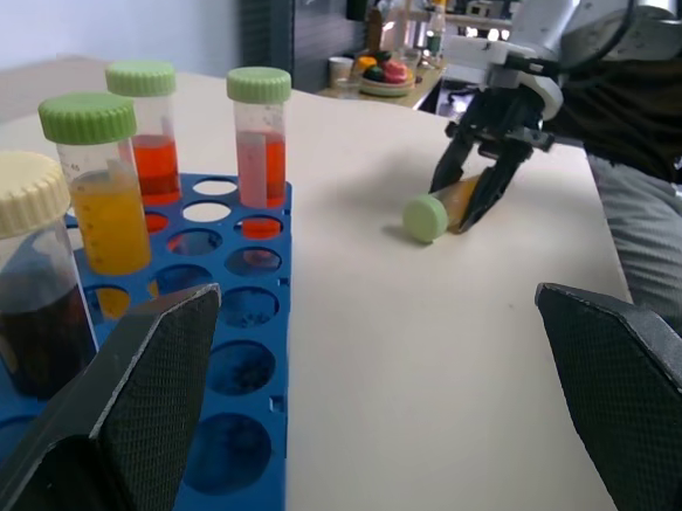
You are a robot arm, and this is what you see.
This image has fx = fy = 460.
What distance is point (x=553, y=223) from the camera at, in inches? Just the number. 15.6
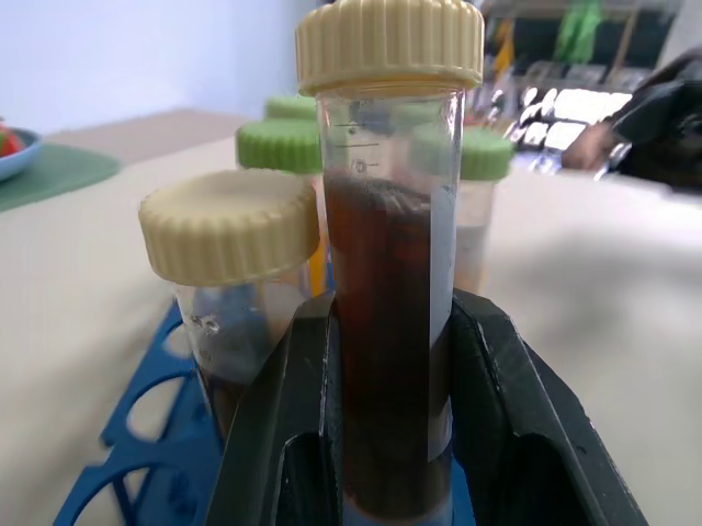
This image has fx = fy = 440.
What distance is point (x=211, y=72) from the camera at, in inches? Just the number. 33.3
